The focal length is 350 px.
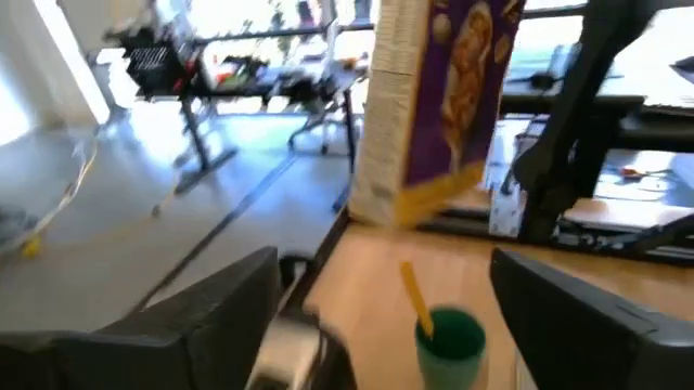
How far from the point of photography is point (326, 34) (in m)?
2.770

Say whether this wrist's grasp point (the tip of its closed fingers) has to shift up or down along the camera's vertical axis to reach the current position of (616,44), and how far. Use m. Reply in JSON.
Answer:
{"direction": "up", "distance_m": 0.218}

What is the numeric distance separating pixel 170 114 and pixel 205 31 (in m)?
1.053

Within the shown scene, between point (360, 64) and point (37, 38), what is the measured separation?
3.540 metres

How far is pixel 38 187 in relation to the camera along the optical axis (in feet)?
9.721

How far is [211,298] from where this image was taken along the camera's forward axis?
71 millimetres

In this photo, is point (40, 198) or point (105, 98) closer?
point (40, 198)

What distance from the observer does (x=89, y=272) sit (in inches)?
78.86

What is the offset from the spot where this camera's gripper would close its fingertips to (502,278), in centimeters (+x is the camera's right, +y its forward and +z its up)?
(3.3, -1.0, -0.4)

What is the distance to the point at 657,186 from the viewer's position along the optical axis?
205.7 cm

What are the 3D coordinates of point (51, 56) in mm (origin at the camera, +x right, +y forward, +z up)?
(-3092, 3595, 1471)

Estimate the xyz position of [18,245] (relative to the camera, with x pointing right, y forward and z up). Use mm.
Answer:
(-2202, 2310, -310)

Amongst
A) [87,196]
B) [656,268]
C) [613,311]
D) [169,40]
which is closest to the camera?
[613,311]

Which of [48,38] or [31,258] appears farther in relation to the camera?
[48,38]

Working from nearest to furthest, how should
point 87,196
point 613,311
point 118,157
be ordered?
1. point 613,311
2. point 87,196
3. point 118,157

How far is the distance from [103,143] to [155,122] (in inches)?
22.01

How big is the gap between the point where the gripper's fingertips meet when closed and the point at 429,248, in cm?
56.8

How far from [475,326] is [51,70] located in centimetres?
488.5

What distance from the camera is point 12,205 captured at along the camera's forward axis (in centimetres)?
274.7

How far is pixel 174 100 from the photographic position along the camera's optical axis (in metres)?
2.140

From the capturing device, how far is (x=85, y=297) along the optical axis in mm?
1836

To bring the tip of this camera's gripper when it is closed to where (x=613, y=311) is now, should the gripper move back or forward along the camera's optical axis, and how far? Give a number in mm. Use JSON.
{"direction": "back", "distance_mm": 44}

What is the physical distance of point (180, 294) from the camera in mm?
73

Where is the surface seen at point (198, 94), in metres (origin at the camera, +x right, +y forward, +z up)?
(-0.910, 2.103, 0.627)

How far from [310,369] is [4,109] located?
16.508ft

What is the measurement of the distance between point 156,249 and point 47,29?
3.042m

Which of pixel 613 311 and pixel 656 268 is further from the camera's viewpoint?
pixel 656 268
